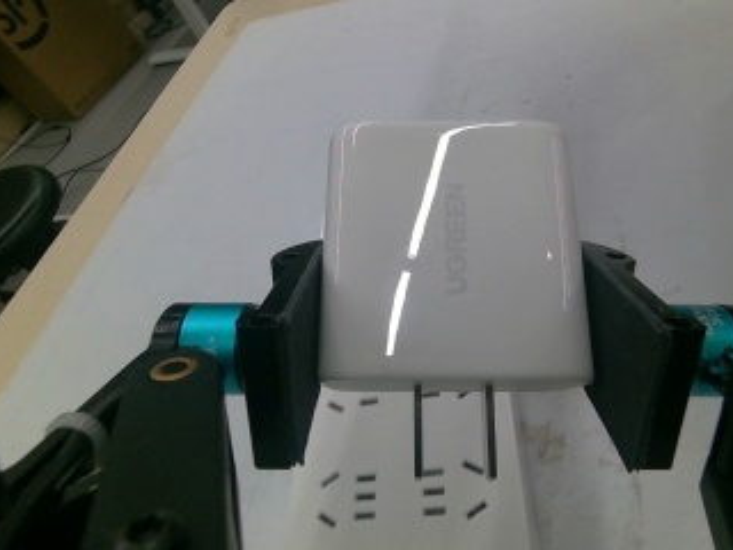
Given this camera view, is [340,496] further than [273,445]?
Yes

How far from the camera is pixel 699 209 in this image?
0.742ft

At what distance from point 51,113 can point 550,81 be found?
259.8 cm

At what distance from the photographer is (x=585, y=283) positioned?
9.4cm

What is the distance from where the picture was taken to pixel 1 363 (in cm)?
36.0

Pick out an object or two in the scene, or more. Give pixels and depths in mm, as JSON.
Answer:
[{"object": "white charger", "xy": [452, 260], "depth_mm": 94}]

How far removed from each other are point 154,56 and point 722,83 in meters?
2.59

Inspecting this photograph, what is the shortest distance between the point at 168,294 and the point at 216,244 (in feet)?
0.14

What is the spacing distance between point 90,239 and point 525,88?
34.8 centimetres

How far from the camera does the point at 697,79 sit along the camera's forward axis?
0.899 feet

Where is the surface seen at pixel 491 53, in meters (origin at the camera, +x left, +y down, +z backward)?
(-0.091, -0.161, -0.356)

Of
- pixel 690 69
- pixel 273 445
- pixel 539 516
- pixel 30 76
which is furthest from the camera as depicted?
pixel 30 76

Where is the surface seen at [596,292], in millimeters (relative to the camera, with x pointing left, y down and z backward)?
(-43, 3, -90)

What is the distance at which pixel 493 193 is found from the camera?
9.6 cm

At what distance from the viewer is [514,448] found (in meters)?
0.17

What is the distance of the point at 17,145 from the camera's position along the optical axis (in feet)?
7.62

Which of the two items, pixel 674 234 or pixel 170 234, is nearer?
pixel 674 234

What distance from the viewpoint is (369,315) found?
0.308ft
